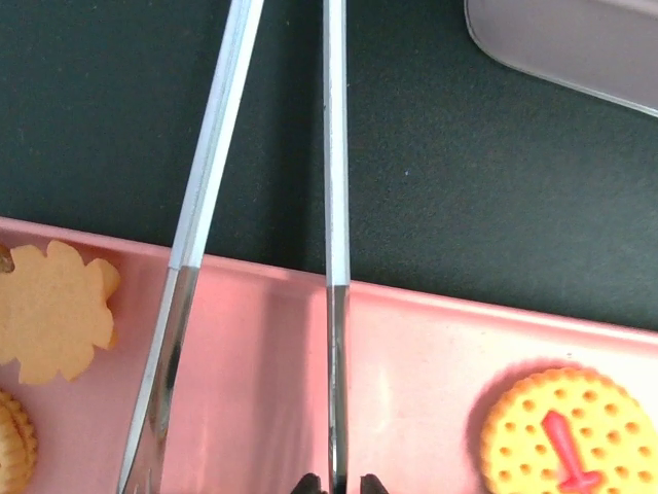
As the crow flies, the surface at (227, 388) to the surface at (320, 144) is eight centimetres.
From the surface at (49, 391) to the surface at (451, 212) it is fourteen centimetres.
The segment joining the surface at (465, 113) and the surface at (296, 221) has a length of six centimetres.
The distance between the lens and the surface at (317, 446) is fourteen centimetres.
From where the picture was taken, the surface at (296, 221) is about fourteen centimetres away.
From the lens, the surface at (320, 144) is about fourteen centimetres away.
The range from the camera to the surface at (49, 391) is fifteen centimetres.
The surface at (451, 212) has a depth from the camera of thirteen centimetres.
